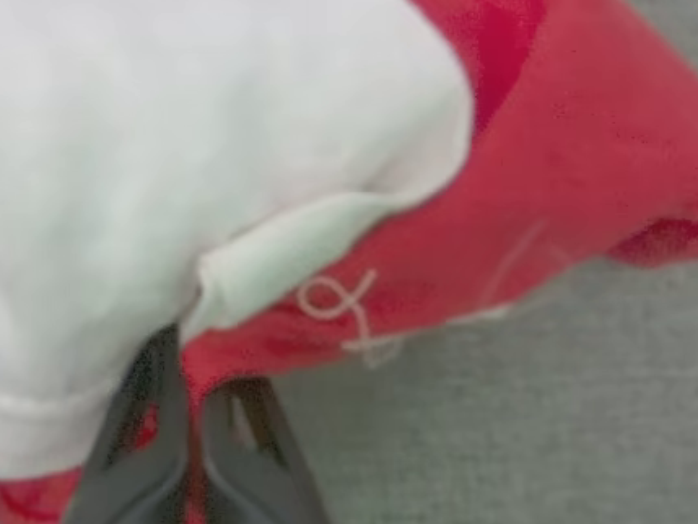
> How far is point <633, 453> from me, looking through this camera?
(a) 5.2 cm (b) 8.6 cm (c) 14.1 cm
c
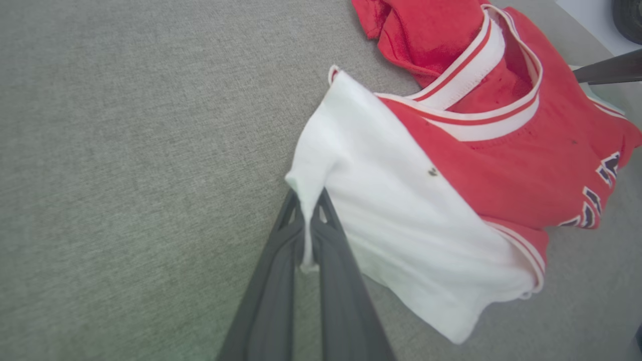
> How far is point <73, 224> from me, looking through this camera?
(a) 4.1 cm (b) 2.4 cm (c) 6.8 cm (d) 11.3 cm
d
